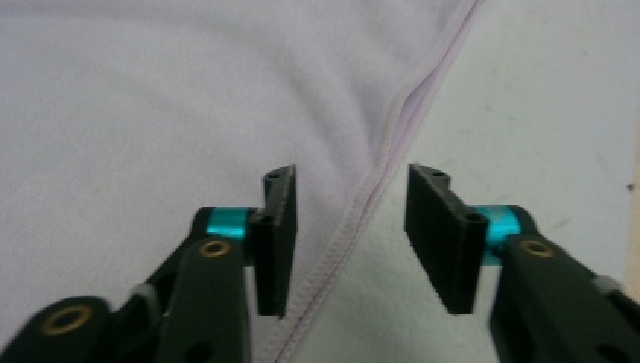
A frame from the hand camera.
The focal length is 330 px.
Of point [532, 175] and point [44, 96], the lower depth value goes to point [532, 175].
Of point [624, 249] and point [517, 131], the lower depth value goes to point [624, 249].
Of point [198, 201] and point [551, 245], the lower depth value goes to point [551, 245].
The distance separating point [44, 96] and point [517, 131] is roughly 258 mm.
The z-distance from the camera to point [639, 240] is 125 mm.
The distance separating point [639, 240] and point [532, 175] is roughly 42 mm.
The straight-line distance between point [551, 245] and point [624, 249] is 86 mm.
